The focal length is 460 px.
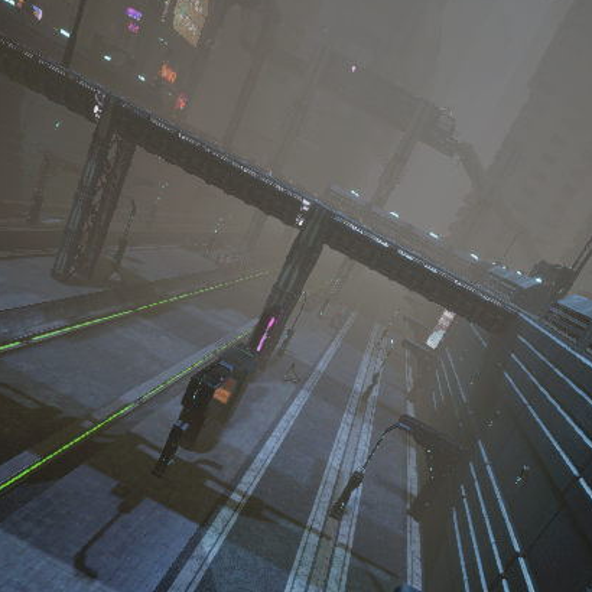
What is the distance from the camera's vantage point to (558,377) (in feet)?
55.0

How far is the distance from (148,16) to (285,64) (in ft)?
76.8

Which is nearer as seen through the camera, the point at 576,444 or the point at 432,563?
the point at 576,444

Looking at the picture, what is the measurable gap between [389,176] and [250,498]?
58786 mm

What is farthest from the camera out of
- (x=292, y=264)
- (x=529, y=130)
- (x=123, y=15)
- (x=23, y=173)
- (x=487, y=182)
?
(x=529, y=130)

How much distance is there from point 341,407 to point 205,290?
20.7m

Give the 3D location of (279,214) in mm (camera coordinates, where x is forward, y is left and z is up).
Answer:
(28086, 805, 4565)

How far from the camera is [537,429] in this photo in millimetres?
16085

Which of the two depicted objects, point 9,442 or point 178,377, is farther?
point 178,377

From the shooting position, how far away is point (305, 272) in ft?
97.3

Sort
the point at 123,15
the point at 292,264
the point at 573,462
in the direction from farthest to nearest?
the point at 123,15
the point at 292,264
the point at 573,462

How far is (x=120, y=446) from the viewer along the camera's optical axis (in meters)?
19.5

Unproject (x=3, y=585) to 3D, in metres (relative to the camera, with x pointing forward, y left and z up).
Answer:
(12.45, 7.81, -7.86)

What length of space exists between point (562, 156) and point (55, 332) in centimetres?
8069

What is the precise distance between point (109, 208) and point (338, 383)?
68.2 ft

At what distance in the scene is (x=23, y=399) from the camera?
21.6 meters

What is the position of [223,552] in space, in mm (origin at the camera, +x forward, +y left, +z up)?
(16232, 2627, -9428)

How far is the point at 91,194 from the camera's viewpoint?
30810mm

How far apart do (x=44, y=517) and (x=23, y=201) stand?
1469 inches

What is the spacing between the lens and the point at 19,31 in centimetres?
3893

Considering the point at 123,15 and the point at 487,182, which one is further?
the point at 487,182

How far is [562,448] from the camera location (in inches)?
559

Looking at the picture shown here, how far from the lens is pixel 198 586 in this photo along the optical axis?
47.6 ft
